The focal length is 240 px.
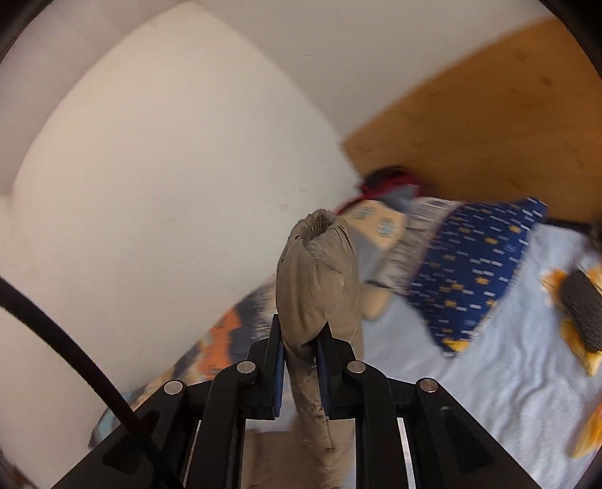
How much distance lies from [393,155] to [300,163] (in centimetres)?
44.7

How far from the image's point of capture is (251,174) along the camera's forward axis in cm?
102.2

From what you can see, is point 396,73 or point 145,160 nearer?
point 396,73

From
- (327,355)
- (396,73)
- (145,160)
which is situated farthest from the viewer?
(145,160)

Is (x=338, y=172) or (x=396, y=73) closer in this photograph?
(x=396, y=73)

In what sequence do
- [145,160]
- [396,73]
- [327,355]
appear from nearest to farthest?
[327,355] < [396,73] < [145,160]

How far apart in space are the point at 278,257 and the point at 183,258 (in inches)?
17.50

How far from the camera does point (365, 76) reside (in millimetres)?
634

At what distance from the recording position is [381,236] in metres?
0.582

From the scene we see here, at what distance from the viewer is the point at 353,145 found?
97.5cm

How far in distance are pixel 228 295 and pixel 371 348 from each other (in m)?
0.753

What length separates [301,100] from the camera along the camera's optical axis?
39.87 inches

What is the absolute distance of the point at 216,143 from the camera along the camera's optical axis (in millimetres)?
970

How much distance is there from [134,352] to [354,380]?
1449 millimetres

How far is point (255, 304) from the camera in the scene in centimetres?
89.6

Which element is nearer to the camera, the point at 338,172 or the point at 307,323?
the point at 307,323

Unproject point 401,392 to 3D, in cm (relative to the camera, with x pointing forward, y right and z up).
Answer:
(6.1, 3.3, -4.7)

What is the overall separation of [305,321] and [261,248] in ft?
3.257

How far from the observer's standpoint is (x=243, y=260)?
3.485 ft

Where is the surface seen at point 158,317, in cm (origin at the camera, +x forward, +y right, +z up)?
(100.9, -72.4, -36.0)

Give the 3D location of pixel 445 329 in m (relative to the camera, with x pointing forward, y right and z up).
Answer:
(0.382, 0.285, -0.161)

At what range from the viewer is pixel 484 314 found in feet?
1.052

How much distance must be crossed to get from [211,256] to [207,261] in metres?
0.031
